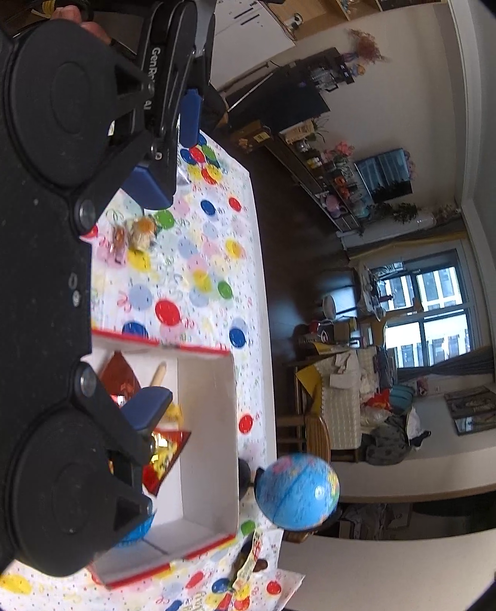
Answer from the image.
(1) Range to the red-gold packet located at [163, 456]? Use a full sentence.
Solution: Relative to the camera, the red-gold packet located at [163, 456] sits at a depth of 30.1 centimetres.
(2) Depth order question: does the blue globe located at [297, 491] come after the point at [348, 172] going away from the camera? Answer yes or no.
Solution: no
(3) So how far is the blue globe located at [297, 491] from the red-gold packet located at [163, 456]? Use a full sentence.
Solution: The straight-line distance between the blue globe located at [297, 491] and the red-gold packet located at [163, 456] is 20.6 centimetres.
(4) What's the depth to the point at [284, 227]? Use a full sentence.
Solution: Seen from the camera, the point at [284, 227] lies at a depth of 278.1 centimetres.
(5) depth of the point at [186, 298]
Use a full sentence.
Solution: Looking through the camera, the point at [186, 298] is about 48.9 centimetres away.
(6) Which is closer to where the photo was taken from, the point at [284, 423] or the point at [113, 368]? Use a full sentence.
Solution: Looking at the point at [284, 423] and the point at [113, 368], what sits nearer the lens is the point at [113, 368].
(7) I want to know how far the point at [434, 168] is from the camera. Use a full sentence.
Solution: The distance from the camera to the point at [434, 168] is 299.9 centimetres.
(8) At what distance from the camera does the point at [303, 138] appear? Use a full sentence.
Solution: The point at [303, 138] lies at roughly 257.9 centimetres from the camera.
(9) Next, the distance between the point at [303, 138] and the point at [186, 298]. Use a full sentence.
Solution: The estimated distance from the point at [186, 298] to the point at [303, 138] is 280.8 centimetres.
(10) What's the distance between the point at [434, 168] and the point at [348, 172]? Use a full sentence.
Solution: distance from the point at [434, 168] to the point at [348, 172] is roughly 137.8 centimetres
